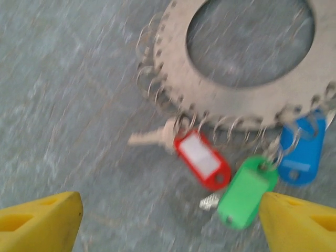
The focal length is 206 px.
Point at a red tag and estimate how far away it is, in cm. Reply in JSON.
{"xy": [202, 160], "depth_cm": 14.3}
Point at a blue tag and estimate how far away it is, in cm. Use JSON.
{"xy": [302, 152], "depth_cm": 12.2}
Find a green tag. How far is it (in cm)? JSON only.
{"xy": [247, 191], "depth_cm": 12.7}
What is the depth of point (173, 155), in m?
0.155
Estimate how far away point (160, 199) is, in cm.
15.2
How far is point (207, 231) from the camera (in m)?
0.136
